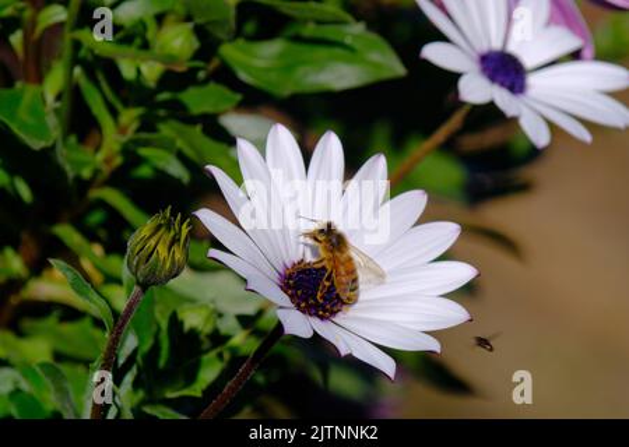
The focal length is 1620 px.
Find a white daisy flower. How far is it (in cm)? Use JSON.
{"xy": [380, 245], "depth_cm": 27.8}
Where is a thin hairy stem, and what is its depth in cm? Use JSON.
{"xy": [243, 373], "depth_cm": 25.2}
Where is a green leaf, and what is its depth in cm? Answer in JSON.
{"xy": [313, 60], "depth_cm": 31.1}
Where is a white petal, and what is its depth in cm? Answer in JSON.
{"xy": [288, 182], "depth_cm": 27.3}
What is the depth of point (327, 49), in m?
0.31
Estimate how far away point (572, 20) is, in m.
0.32
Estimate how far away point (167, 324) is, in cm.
28.4
